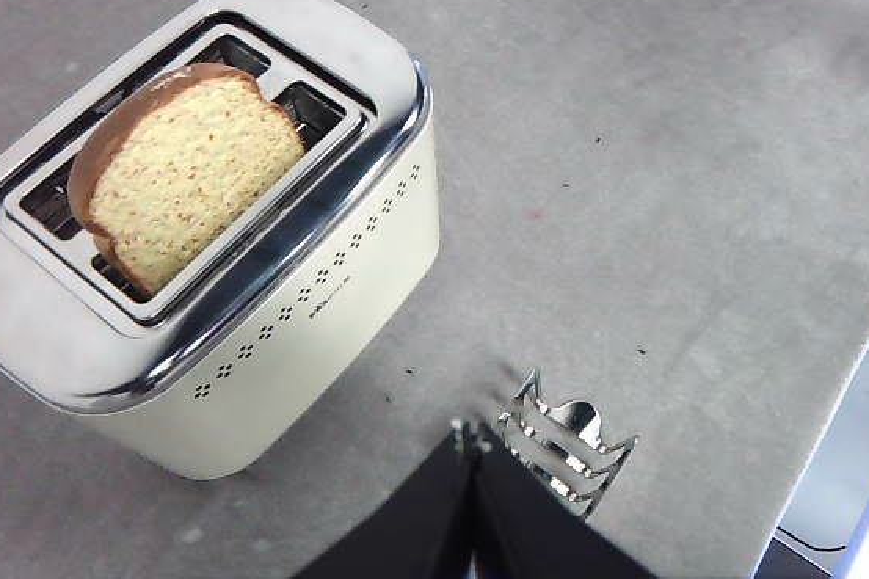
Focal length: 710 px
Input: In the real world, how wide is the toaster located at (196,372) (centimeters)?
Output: I'd put it at 24.8 cm.
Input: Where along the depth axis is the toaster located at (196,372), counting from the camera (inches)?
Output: Its depth is about 13.0 in.
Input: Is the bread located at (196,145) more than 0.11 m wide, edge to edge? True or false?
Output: False.
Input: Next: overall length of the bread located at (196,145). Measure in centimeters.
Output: It comes to about 9.9 cm.
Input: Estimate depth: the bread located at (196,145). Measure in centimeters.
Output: 32.3 cm from the camera.
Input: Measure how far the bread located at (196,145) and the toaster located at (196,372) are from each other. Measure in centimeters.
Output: I'd say 10.4 cm.
